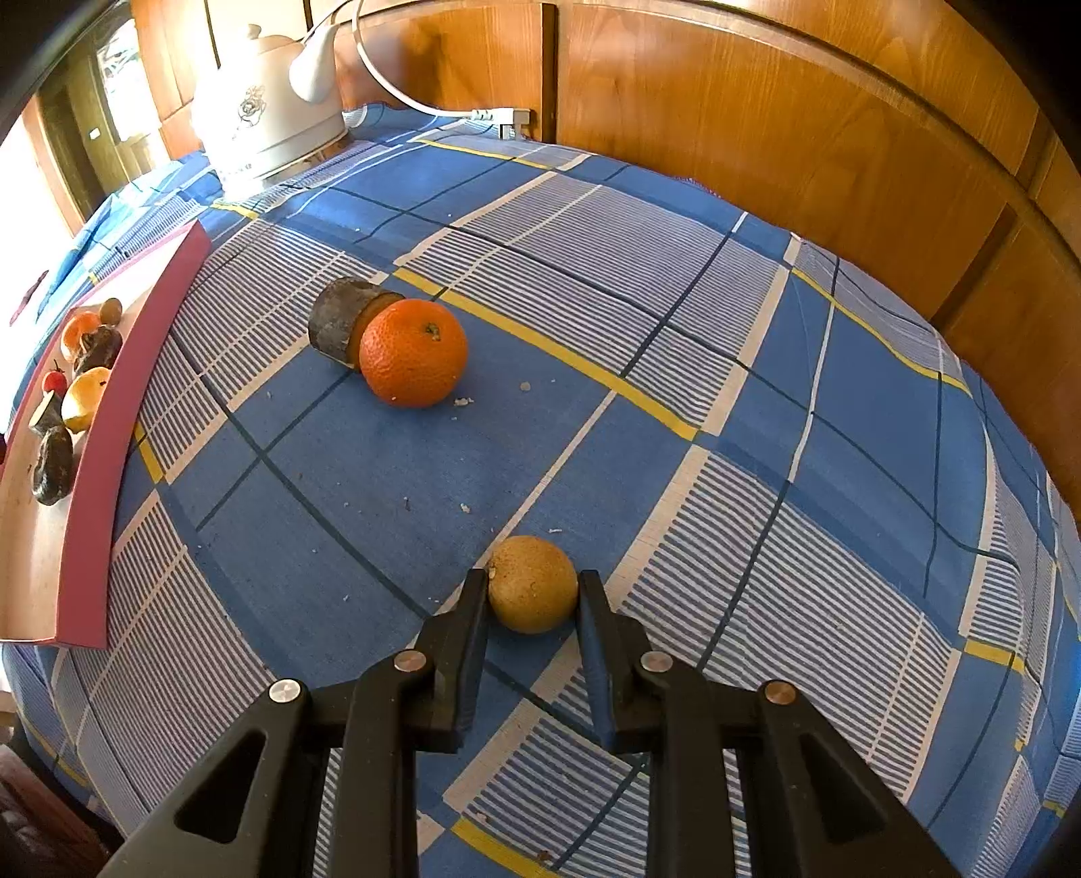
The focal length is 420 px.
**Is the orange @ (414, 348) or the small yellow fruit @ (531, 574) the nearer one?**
Closer: the small yellow fruit

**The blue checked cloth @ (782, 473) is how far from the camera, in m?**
Close to 0.140 meters.

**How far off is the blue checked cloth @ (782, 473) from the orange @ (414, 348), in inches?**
It comes to 5.6 inches.

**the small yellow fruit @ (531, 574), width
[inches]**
Probably around 0.9 inches.

